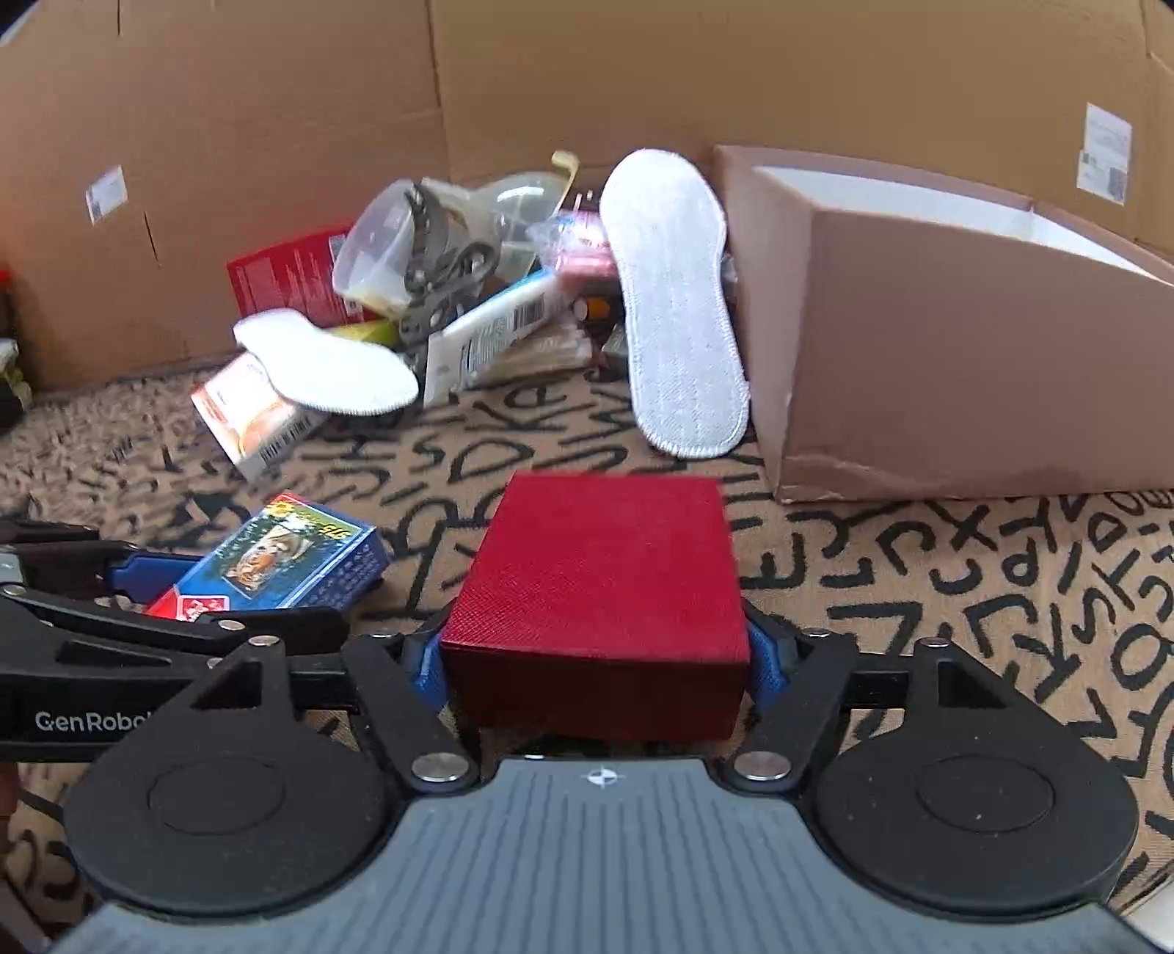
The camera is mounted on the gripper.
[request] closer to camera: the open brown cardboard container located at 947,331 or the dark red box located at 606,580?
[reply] dark red box
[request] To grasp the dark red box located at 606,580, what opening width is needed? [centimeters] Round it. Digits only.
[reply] 6
